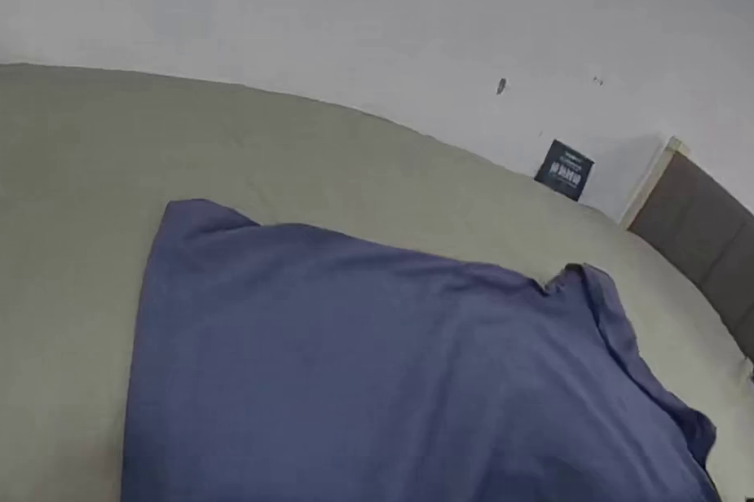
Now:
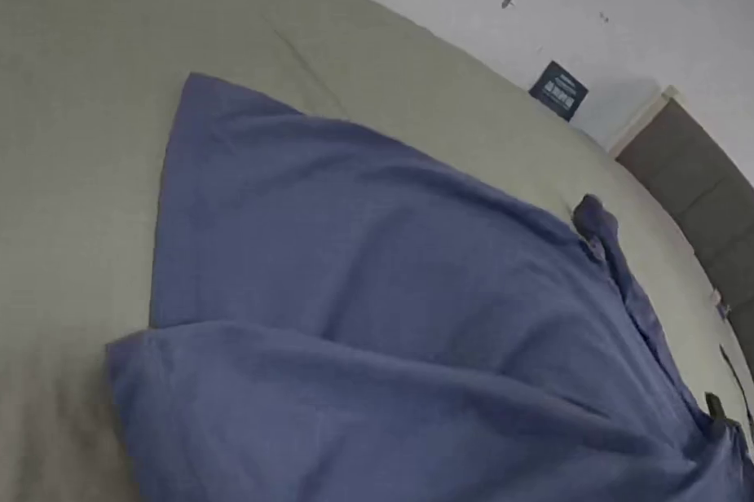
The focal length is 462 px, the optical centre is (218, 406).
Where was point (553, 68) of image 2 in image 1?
[556, 147]
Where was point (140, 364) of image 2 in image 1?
out of view
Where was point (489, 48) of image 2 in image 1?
[491, 141]
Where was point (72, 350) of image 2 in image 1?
out of view
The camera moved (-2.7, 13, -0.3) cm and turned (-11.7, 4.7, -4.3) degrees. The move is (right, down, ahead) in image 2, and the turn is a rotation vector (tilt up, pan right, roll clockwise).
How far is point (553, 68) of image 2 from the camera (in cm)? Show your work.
Same point in image 1: (556, 147)
Lens distortion: too large to triangulate
Estimated depth ~ 80.2 cm
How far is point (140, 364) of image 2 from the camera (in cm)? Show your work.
Same point in image 1: out of view, so can't triangulate
Estimated depth ~ 17.2 cm
